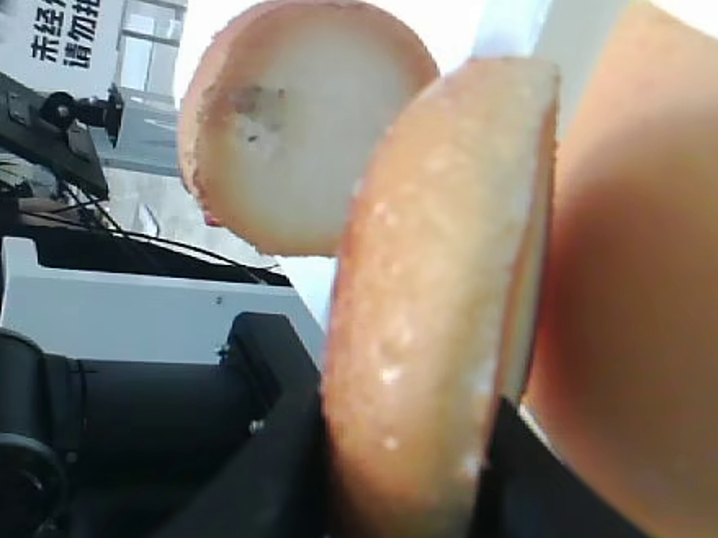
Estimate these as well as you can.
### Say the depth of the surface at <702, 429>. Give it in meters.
0.133

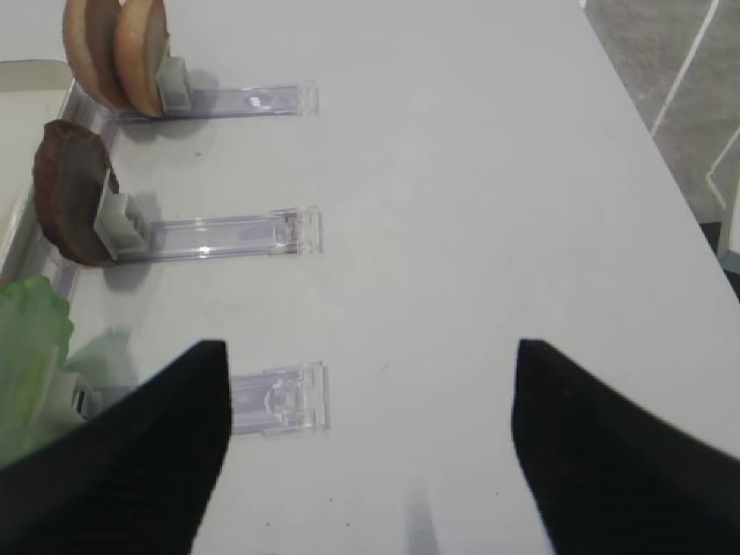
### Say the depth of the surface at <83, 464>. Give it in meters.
0.073

